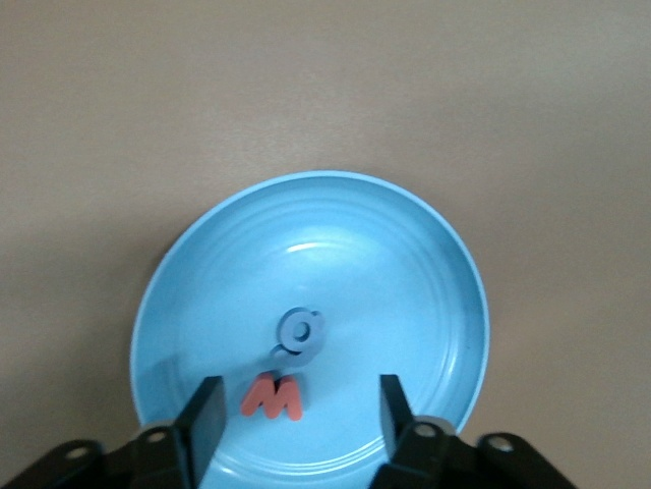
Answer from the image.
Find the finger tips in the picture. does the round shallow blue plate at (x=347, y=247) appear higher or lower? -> higher
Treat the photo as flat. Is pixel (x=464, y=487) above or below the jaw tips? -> below
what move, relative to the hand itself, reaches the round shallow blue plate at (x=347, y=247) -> 2.3 centimetres to the right, 5.1 centimetres up and 7.3 centimetres forward
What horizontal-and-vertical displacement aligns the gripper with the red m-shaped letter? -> 2.5 centimetres to the left and 3.0 centimetres down
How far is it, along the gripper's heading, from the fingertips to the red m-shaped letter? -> 5.5 centimetres
